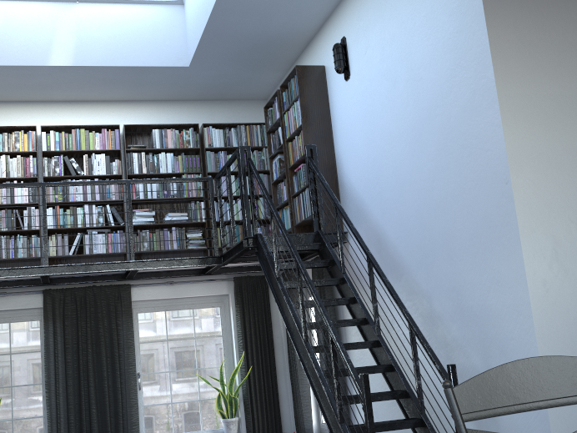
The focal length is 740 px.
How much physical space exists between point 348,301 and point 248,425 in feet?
9.55

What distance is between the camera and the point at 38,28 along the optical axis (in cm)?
732

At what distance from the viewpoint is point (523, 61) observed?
14.8ft

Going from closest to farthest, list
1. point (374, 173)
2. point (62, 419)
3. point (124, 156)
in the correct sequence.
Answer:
point (374, 173) → point (62, 419) → point (124, 156)

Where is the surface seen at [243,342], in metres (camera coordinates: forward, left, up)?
(8.24, 0.51, -1.41)

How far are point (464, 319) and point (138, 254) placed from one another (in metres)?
4.25

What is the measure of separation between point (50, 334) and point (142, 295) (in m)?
1.07

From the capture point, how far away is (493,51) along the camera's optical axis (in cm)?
447

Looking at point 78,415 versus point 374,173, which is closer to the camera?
point 374,173

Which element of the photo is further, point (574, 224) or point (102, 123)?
point (102, 123)

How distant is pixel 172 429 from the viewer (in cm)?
809

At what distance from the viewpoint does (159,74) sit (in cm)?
784

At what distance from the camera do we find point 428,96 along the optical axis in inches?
205

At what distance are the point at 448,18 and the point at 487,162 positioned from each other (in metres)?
1.04

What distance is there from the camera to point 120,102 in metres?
8.50

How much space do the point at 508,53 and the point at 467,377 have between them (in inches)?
81.0

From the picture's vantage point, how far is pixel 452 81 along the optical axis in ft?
16.0

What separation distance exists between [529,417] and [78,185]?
4797 mm

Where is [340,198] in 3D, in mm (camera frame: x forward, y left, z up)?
(6853, -477, 162)

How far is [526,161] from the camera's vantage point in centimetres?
439

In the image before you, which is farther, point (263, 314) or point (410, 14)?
point (263, 314)

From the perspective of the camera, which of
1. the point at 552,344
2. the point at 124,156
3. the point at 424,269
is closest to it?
the point at 552,344

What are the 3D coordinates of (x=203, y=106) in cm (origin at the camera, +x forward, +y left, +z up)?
(878, 101, 132)
